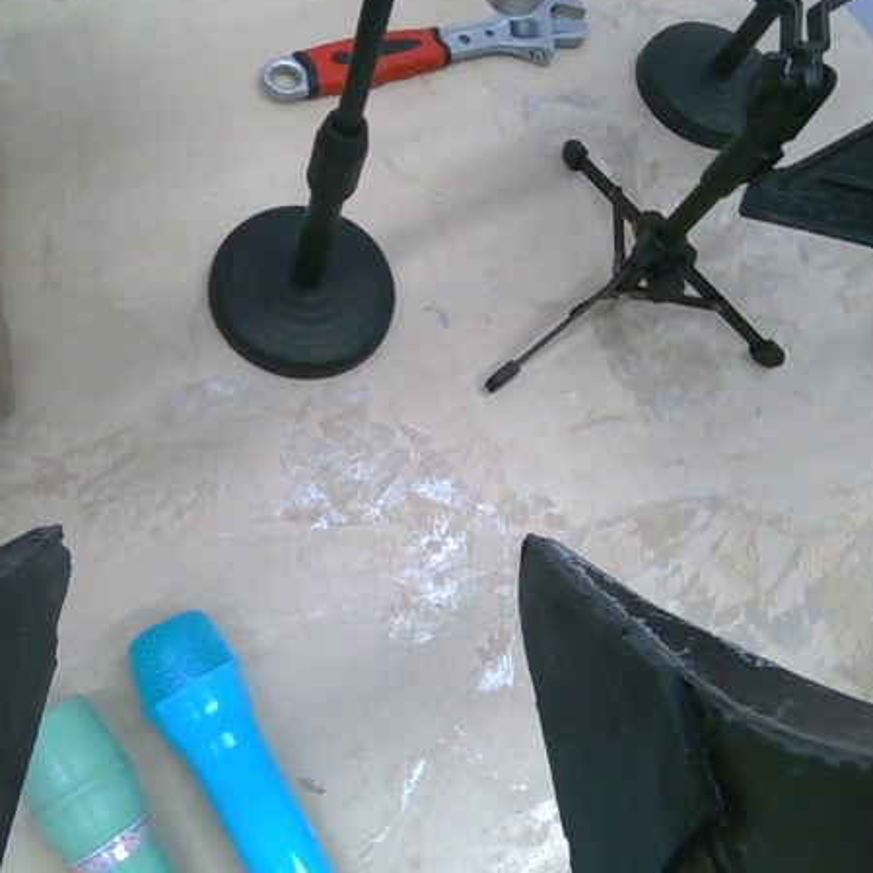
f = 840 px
The distance from the gripper fingertips to the green microphone at (82, 794) is what? Answer: Roughly 25.7 cm
the depth at the small tripod at (656, 271)? Answer: Roughly 49.6 cm
Estimate how far the blue microphone at (185, 667) sits to the left or right of the gripper tips. Answer: Left by 5.9 cm
Left or right of the claw is the small tripod at (656, 271)? Answer: Right
Please tell me the depth of the blue microphone at (185, 667) as seen from the camera. Answer: Roughly 36.4 cm
